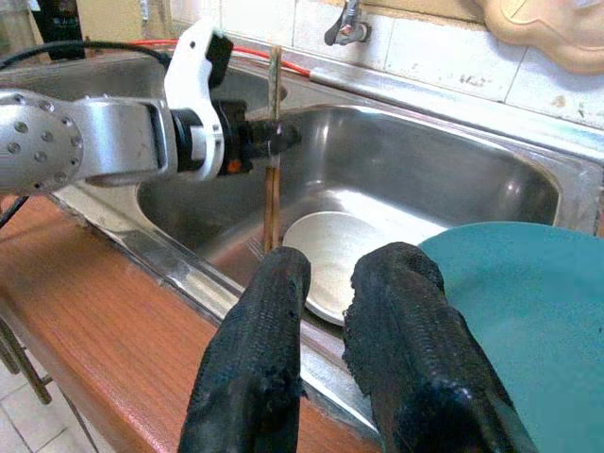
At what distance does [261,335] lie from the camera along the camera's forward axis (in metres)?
0.065

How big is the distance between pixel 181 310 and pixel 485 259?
0.181 meters

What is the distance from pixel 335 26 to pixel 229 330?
0.559 m

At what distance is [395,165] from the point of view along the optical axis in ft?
1.782

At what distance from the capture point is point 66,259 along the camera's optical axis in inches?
9.76

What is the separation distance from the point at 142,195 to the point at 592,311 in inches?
13.87

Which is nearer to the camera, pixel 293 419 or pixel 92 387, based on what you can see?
pixel 293 419

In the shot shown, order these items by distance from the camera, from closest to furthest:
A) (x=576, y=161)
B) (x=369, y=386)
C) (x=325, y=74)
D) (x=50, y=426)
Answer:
(x=369, y=386) < (x=576, y=161) < (x=325, y=74) < (x=50, y=426)

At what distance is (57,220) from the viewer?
0.919 ft

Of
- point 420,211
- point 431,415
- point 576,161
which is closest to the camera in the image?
point 431,415

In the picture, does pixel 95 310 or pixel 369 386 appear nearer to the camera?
pixel 369 386

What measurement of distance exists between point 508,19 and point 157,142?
0.445 meters

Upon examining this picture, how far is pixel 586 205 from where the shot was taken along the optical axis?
1.186ft

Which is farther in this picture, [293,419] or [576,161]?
[576,161]

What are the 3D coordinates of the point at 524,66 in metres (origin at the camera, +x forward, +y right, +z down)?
(0.483, 0.289, -0.200)

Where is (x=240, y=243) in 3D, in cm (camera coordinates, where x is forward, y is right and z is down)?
(52.0, -8.3, 3.1)

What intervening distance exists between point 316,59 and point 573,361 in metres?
0.591

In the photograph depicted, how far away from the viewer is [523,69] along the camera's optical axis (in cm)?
48.5

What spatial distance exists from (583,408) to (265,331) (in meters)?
0.188

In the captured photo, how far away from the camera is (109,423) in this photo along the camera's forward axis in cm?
16.9

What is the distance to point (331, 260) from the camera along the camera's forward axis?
0.493 m

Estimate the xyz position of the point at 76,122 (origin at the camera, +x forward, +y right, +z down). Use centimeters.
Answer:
(23.1, -13.7, -6.1)

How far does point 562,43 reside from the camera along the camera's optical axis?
1.430 feet
